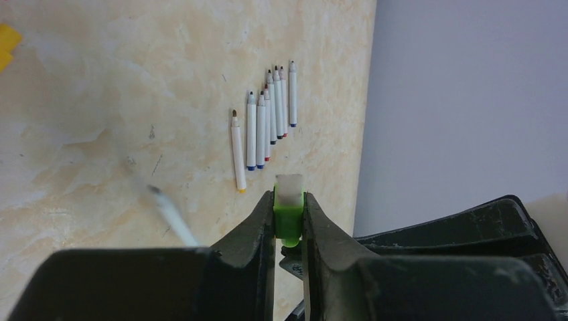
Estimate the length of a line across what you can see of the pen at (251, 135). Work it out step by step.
Actual size ≈ 8.5 cm
Edges: (251, 91), (251, 170)
Size in the image = 170 - 91 = 79 px
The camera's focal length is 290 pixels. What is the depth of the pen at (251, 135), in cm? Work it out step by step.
Distance = focal length * actual size / size in the image = 290 * 8.5 / 79 = 31.2 cm
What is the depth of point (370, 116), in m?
0.779
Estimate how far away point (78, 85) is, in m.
0.166
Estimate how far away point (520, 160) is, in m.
0.629
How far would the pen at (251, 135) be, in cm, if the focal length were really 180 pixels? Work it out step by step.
Distance = focal length * actual size / size in the image = 180 * 8.5 / 79 = 19.4 cm
